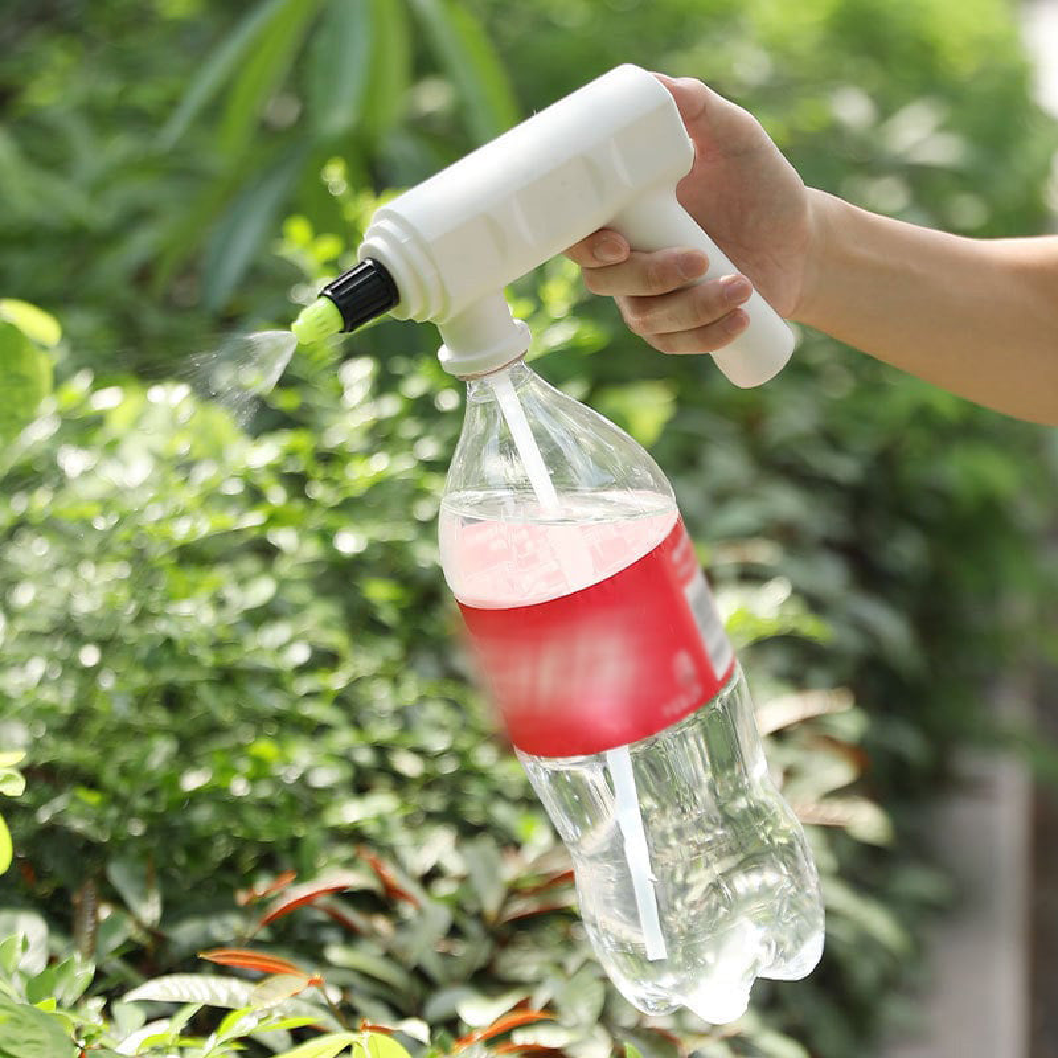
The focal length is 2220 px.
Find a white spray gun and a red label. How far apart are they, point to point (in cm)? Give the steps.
White spray gun: at (533, 224), depth ≈ 97.7 cm
Red label: at (605, 655), depth ≈ 100.6 cm
Gap across the image ≈ 19.5 cm
Depth gap = 100.6 - 97.7 = 2.9 cm
Straight-line distance = √(gap across the image² + depth gap²) = √(19.5² + 2.9²) = 19.7 cm
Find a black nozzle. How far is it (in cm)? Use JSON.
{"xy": [363, 294], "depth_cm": 94.7}
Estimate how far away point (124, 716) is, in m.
1.233
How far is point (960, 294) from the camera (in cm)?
121.7
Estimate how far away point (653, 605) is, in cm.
101.0
